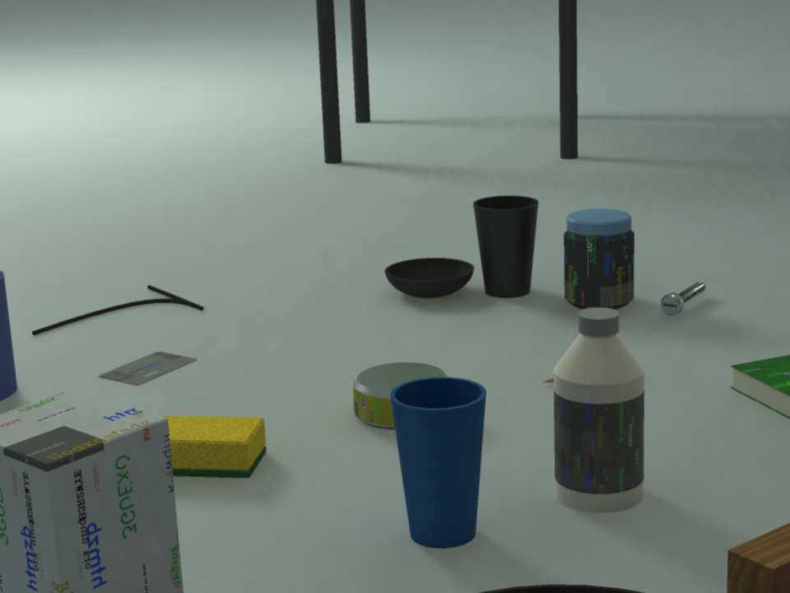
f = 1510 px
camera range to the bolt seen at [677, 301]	156.2 centimetres.
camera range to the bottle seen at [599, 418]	109.1 centimetres.
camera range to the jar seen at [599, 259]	157.7 centimetres.
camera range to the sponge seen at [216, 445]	119.7 centimetres.
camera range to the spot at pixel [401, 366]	134.1 centimetres.
